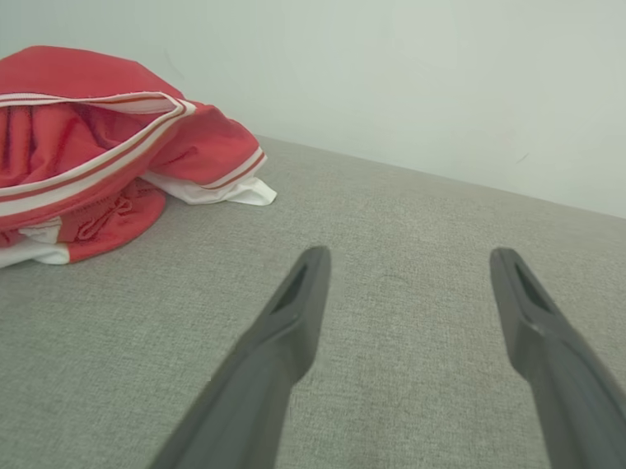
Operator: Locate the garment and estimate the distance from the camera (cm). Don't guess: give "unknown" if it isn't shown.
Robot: column 40, row 156, 27.0 cm
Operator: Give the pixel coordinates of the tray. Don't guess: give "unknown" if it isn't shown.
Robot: unknown
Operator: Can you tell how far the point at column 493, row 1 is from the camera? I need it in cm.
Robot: Roughly 53.9 cm
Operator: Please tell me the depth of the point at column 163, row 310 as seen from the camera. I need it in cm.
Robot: Roughly 25.7 cm
